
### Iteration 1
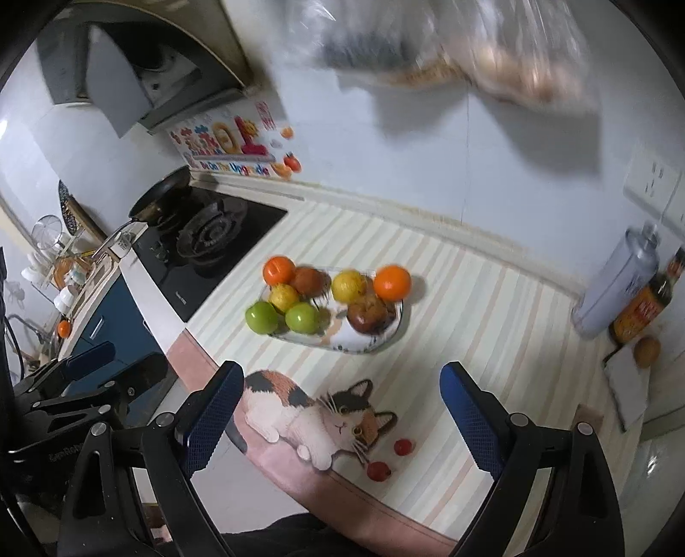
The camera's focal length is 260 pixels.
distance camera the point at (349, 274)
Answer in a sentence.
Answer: The point at (349, 274) has a depth from the camera of 44.3 cm.

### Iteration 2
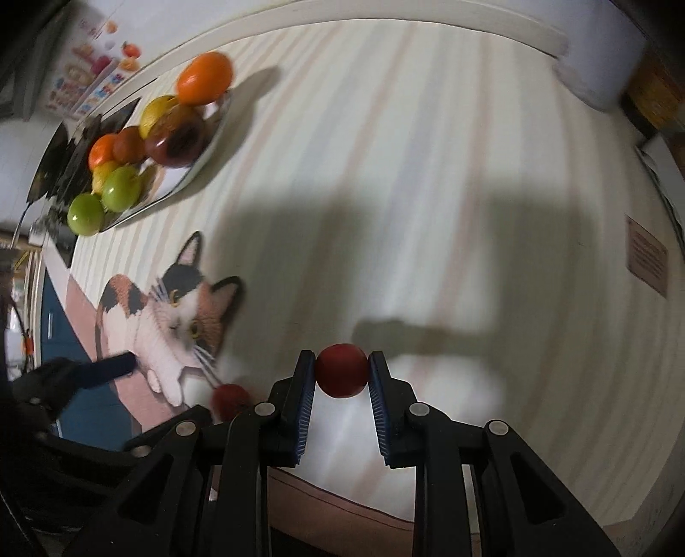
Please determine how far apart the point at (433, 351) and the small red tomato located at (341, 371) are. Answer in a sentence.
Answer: Measured point to point, the point at (433, 351) and the small red tomato located at (341, 371) are 6.4 cm apart.
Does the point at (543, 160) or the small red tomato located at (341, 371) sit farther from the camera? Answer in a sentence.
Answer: Of the point at (543, 160) and the small red tomato located at (341, 371), the camera is farther from the point at (543, 160).

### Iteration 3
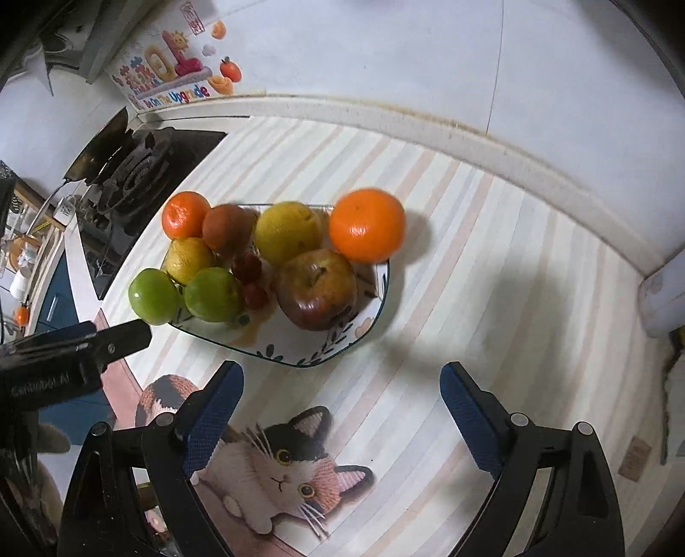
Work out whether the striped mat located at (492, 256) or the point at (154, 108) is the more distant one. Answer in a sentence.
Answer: Between the striped mat located at (492, 256) and the point at (154, 108), the greater distance from the camera belongs to the point at (154, 108).

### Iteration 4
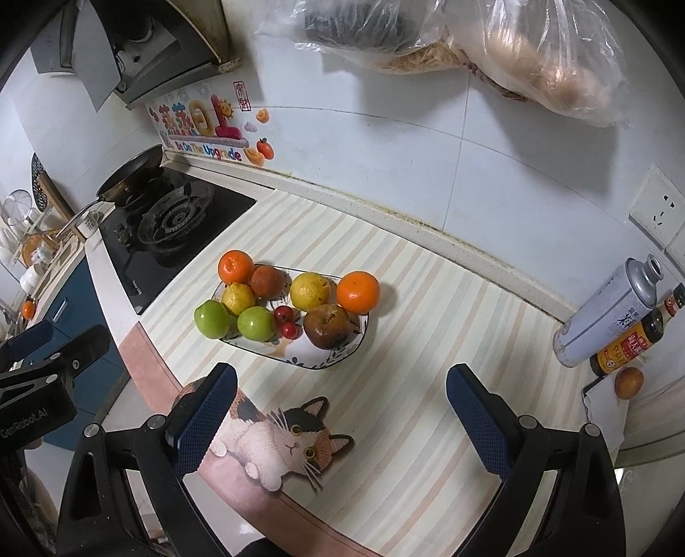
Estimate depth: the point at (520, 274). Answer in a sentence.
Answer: The distance between the lens and the point at (520, 274) is 38.4 cm.
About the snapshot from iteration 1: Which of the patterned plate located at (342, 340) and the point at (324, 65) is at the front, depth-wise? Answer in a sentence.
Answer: Between the patterned plate located at (342, 340) and the point at (324, 65), the one closer to the camera is the point at (324, 65).
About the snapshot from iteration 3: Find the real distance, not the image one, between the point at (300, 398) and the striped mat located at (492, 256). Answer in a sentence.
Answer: The estimated distance from the striped mat located at (492, 256) to the point at (300, 398) is 23.0 cm.
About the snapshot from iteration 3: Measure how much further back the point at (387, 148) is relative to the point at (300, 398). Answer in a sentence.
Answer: The additional distance from the camera to the point at (387, 148), beyond the point at (300, 398), is 8.8 cm.
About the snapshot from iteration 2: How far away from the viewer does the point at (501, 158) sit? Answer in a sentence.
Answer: The point at (501, 158) lies at roughly 14.6 cm from the camera.
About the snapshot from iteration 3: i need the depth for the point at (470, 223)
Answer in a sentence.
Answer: The image puts the point at (470, 223) at a depth of 25.1 cm.
